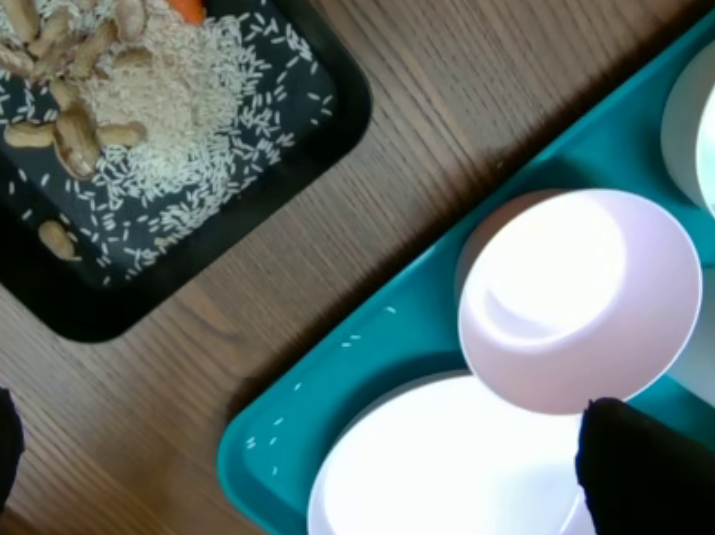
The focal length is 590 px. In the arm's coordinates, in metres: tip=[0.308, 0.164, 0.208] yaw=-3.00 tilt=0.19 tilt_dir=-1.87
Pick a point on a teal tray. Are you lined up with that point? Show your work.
Teal tray: pixel (394, 345)
Spot straight below the gripper: (265, 162)
Error right in the image ≈ 0.073 m
Error up in the image ≈ -0.106 m
Image right, in the arm's axes = (cos(yaw), sin(yaw)) = (cos(-3.00), sin(-3.00)) = (-0.990, -0.141)
Image up, in the arm's axes = (-sin(yaw), cos(yaw)) = (0.141, -0.990)
Move = error right · image right + error up · image up = 0.073 · (-0.990, -0.141) + (-0.106) · (0.141, -0.990) = (-0.087, 0.095) m
Goal = tip + move = (0.308, 0.164) + (-0.087, 0.095) = (0.221, 0.259) m
Distance to move = √((-0.087)² + 0.095²) = 0.129 m
Lined up (within 0.02 m)? 0.129 ≥ 0.02, so no
